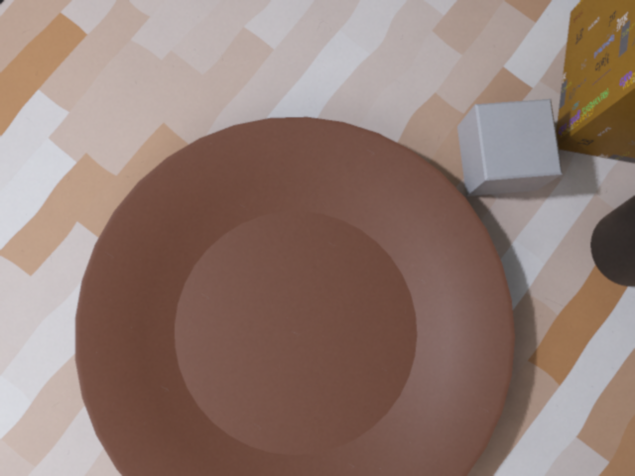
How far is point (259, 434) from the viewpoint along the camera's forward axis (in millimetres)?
456

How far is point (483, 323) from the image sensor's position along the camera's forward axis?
0.460 m

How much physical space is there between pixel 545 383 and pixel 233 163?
0.744ft

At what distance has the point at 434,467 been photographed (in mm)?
445

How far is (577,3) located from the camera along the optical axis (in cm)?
50.2

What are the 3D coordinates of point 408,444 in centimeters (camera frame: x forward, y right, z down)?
(45.4, 5.2, 11.8)

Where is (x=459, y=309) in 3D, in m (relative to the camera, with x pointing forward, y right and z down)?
(0.466, 0.083, 0.042)

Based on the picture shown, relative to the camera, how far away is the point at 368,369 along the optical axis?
1.529ft

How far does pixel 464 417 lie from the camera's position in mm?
451

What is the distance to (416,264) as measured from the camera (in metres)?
0.475

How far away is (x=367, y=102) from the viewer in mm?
496

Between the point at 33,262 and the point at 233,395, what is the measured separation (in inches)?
5.55

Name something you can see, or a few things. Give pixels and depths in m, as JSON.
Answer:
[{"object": "plate", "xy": [294, 311], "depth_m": 0.469}]

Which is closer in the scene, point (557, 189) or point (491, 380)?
point (491, 380)

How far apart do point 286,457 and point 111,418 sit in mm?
100

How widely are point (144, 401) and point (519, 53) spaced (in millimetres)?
314

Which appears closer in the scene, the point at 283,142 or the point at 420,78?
the point at 283,142
